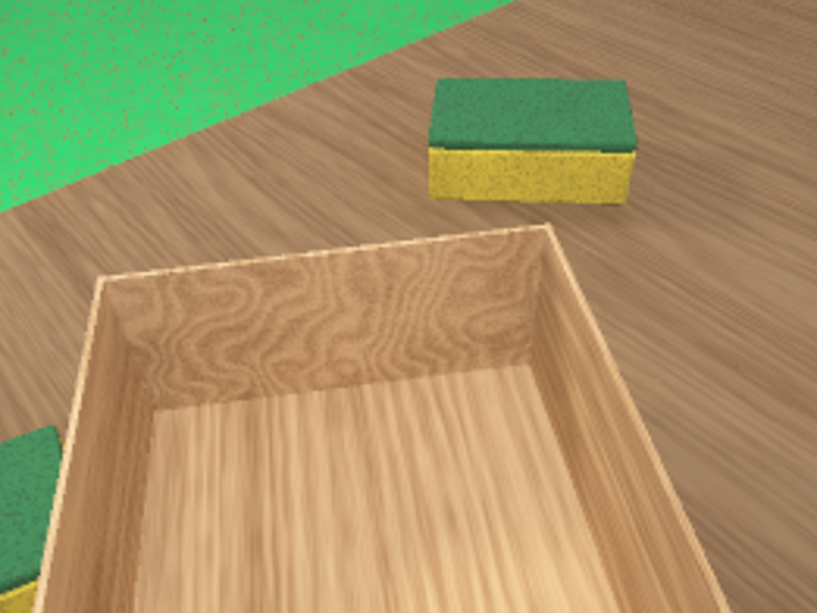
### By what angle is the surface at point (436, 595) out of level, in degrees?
0°

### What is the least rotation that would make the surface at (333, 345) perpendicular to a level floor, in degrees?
0°

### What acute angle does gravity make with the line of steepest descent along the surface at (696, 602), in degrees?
1°

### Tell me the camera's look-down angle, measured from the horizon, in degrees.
43°

